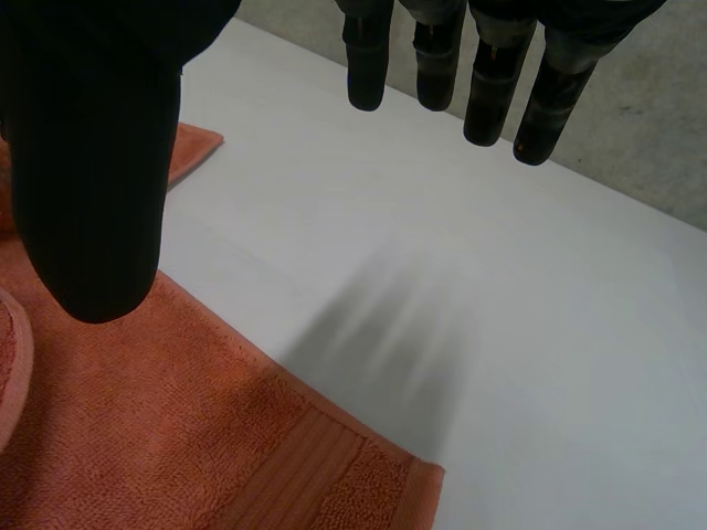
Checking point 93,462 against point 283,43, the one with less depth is point 93,462.
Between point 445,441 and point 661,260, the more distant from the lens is point 661,260.
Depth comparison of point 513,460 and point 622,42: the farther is point 622,42.
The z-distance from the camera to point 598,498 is 261 millimeters.
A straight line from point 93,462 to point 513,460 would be 230 millimeters long.
